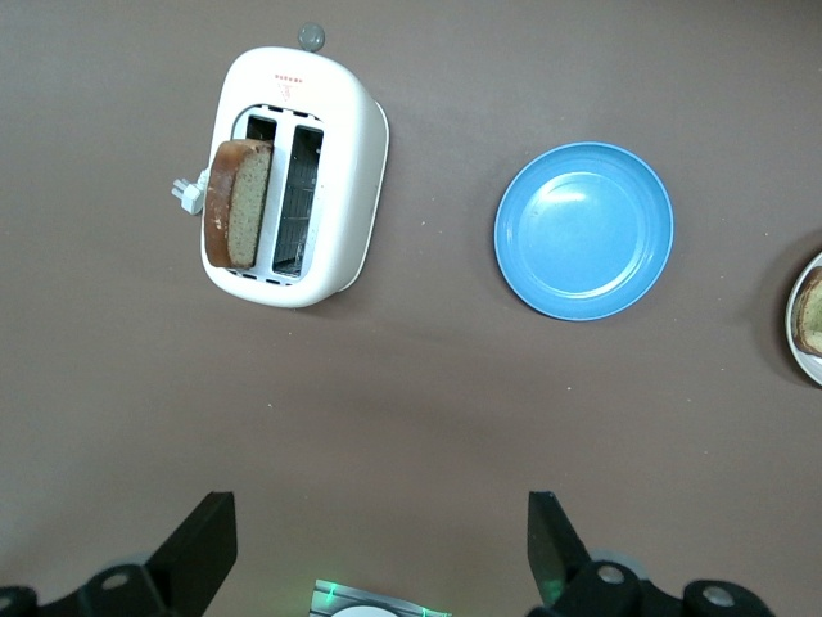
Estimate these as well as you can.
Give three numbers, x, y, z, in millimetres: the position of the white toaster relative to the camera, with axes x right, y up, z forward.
-81, 115, 425

